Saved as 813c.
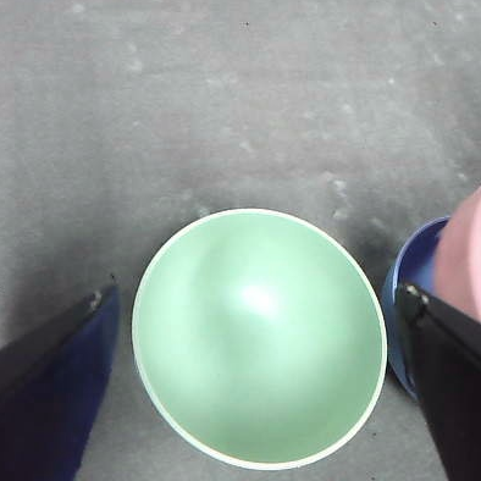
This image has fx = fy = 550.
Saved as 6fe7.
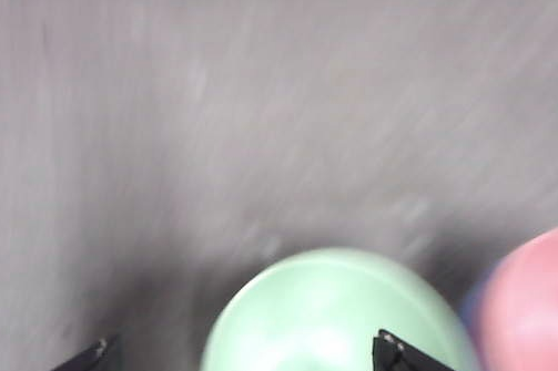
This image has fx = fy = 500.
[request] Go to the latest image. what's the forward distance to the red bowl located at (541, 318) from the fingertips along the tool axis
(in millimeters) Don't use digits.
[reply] one hundred seventy-two millimetres
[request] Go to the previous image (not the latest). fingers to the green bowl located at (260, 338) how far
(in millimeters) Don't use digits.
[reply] two hundred fifty-nine millimetres
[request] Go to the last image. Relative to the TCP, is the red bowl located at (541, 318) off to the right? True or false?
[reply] true
